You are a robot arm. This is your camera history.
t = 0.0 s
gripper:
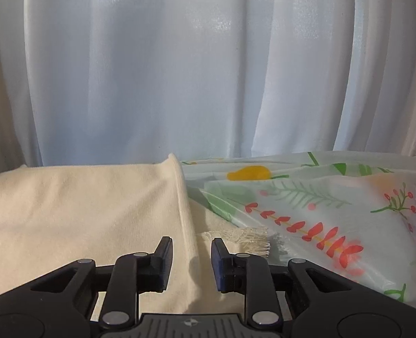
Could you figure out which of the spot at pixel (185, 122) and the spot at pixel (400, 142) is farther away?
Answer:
The spot at pixel (400, 142) is the more distant one.
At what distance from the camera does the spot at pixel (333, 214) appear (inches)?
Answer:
Depth: 9.5 inches.
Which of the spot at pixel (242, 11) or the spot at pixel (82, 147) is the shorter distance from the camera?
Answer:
The spot at pixel (242, 11), by the look of it.
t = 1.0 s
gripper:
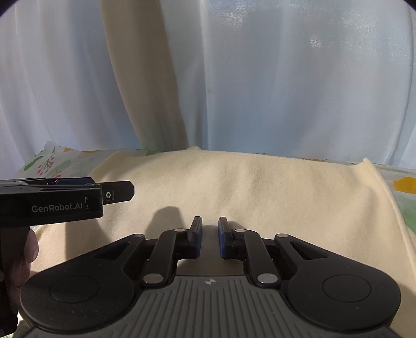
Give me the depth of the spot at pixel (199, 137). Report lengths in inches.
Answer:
Looks like 12.5 inches.
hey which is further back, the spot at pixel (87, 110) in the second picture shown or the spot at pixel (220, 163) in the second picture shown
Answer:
The spot at pixel (87, 110) in the second picture shown sits farther back.
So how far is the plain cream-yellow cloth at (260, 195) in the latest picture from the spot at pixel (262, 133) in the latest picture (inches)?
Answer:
Best guess: 5.3 inches.
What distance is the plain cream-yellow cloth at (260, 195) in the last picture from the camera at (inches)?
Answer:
It's roughly 7.4 inches from the lens.
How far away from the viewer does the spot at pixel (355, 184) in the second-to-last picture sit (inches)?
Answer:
Somewhere near 11.0 inches.
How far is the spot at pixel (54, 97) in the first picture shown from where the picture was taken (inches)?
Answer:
Looks like 12.6 inches.
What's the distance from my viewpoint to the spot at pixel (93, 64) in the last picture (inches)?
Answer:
10.5 inches from the camera.
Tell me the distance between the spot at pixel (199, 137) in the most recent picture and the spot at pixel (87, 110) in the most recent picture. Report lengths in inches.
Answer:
They're about 10.2 inches apart.
